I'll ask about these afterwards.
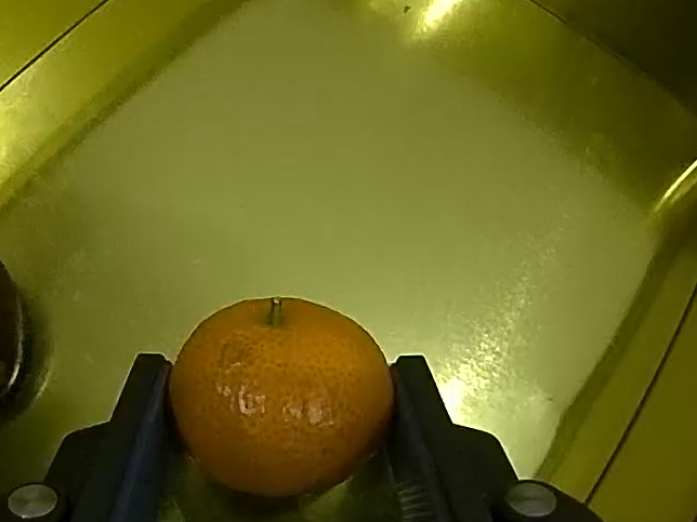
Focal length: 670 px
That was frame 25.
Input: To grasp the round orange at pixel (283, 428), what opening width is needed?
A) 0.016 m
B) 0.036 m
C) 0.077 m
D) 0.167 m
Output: B
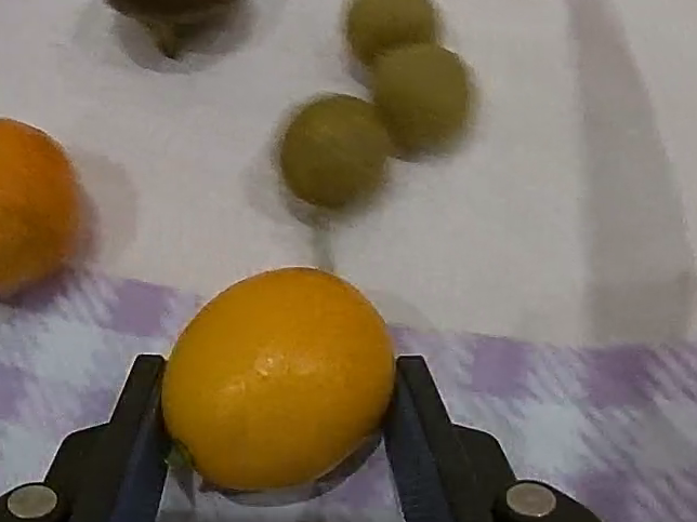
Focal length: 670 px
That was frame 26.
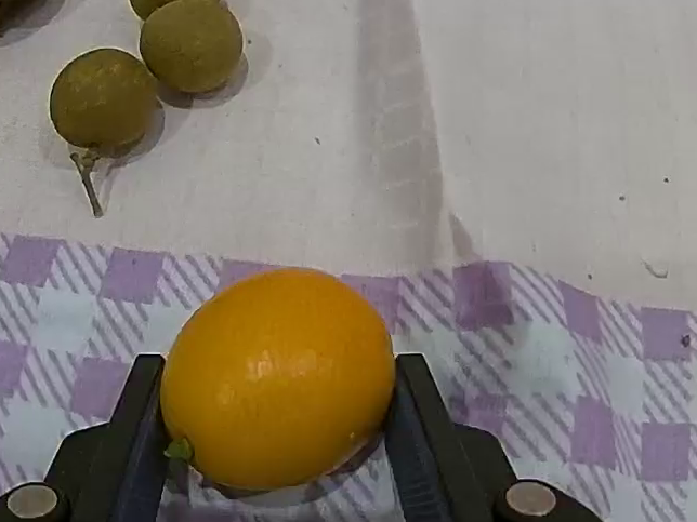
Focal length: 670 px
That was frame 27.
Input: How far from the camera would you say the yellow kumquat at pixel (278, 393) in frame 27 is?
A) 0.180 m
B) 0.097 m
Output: B
